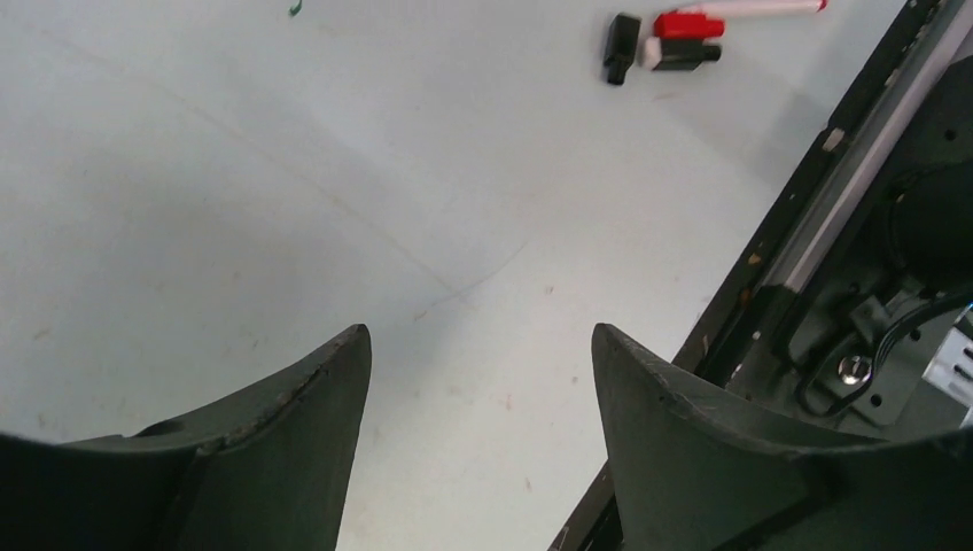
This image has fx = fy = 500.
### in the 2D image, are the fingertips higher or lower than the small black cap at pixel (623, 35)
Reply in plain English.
In the 2D image, the fingertips appear lower than the small black cap at pixel (623, 35).

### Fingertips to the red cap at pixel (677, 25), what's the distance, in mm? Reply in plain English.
The fingertips are 196 mm from the red cap at pixel (677, 25).

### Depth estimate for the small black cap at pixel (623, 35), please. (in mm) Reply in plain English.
242 mm.

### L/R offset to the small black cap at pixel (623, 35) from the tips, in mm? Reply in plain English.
69 mm to the right, approximately.

